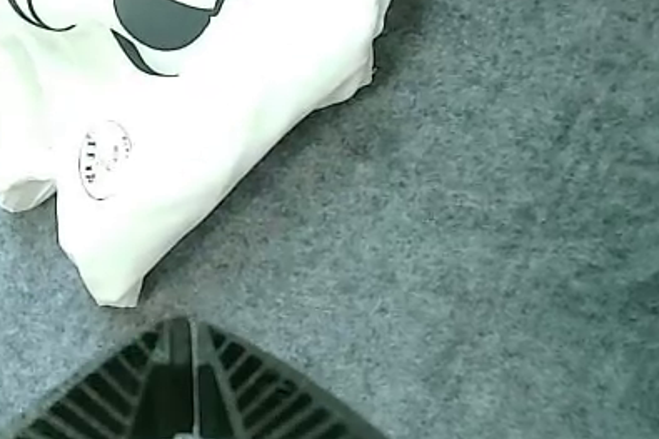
distance from camera to the small round label?
Answer:
Approximately 9.6 inches
Estimate the actual length of the small round label.
Answer:
Approximately 0.9 inches
